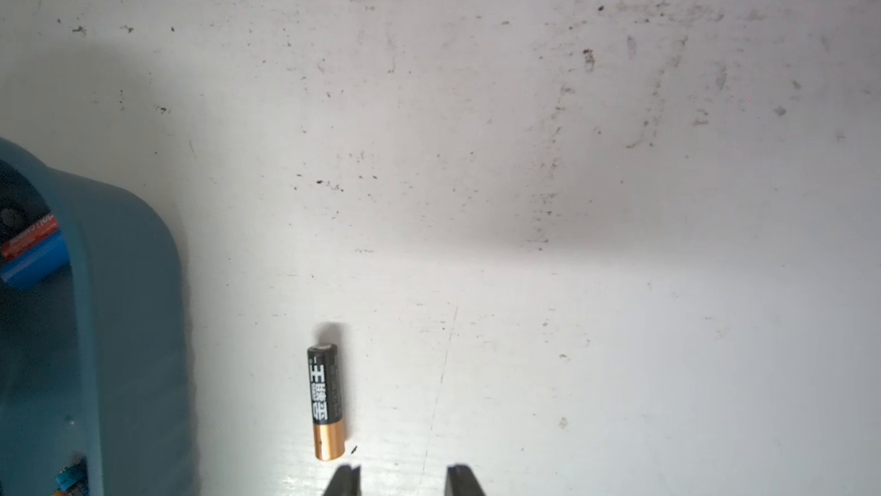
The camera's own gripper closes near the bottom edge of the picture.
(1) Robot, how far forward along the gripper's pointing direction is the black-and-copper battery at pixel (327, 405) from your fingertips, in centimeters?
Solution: 6.5 centimeters.
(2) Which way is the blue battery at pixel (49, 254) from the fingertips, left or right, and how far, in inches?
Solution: From here, 6.5 inches left.
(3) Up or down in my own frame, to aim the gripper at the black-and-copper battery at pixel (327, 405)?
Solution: Shift down.
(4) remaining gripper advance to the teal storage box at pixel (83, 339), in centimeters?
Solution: About 4.0 centimeters.
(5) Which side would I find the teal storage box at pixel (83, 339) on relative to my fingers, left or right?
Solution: The teal storage box at pixel (83, 339)? left.
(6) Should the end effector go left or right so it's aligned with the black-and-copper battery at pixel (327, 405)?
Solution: left
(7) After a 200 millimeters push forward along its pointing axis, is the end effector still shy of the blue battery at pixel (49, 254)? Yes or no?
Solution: no
